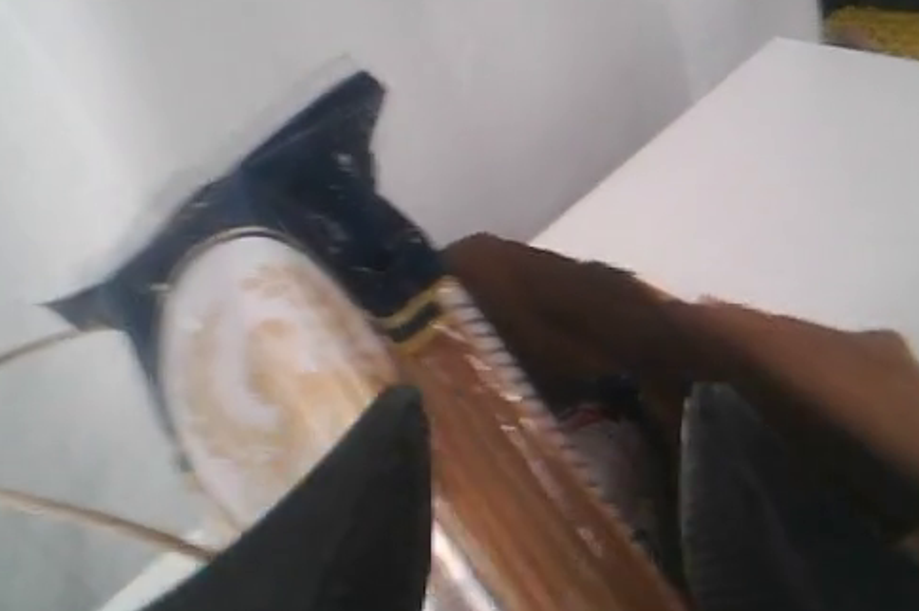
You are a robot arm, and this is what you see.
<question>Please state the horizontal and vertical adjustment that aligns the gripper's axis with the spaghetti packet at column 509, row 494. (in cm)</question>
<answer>Left by 0.8cm, then down by 4.2cm.</answer>
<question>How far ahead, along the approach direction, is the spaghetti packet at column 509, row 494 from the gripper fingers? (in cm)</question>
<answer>4.6cm.</answer>
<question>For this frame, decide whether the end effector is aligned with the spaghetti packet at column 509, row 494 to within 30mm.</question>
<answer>No.</answer>
